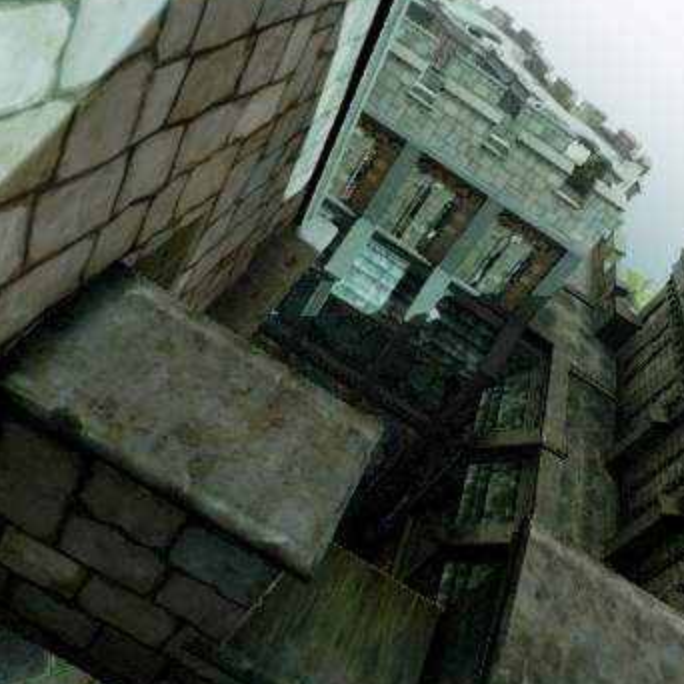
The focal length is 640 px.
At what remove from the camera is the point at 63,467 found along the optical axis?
2546 millimetres

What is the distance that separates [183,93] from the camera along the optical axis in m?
2.23

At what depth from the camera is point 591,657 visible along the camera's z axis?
8.38 feet

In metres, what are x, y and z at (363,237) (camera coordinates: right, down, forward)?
(0.85, -3.76, 22.13)

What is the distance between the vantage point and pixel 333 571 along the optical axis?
326cm

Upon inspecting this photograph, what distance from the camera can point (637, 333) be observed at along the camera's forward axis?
80.5 feet

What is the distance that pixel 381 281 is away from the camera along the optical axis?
22778 mm

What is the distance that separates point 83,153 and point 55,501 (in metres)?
1.39

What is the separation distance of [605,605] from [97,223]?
2.48 meters

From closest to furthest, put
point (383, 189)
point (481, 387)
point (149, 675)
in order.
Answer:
point (149, 675)
point (383, 189)
point (481, 387)

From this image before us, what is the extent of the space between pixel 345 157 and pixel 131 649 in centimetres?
1969

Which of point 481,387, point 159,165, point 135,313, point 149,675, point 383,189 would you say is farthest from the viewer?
point 481,387

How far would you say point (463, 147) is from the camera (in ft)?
63.5

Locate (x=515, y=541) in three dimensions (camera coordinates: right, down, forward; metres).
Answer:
(0.77, 0.84, 2.80)

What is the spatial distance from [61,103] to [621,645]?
9.05ft

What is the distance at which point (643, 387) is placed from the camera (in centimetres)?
2178

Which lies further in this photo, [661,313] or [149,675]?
[661,313]

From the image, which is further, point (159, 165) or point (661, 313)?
point (661, 313)

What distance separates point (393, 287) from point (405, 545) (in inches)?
336

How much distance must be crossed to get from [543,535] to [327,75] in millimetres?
2818

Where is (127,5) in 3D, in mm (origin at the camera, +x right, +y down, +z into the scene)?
(-531, -858, 1621)

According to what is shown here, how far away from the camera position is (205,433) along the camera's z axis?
2492mm
